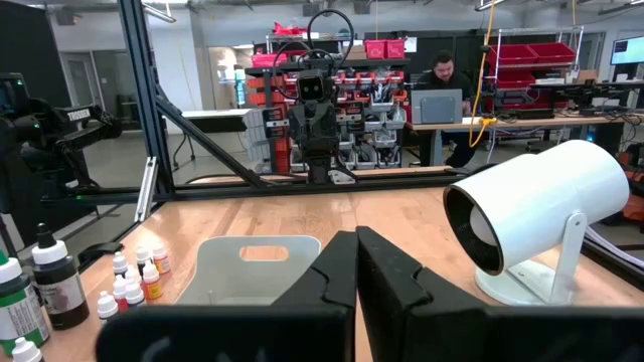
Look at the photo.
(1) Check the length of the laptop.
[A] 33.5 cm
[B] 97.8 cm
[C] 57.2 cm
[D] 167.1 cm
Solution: [A]
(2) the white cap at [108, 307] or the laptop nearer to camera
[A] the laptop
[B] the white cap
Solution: [B]
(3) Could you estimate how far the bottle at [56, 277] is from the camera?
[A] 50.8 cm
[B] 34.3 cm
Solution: [B]
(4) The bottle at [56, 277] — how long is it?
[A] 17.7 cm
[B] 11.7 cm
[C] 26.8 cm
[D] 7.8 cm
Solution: [B]
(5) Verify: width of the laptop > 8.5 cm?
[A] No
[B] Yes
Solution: [B]
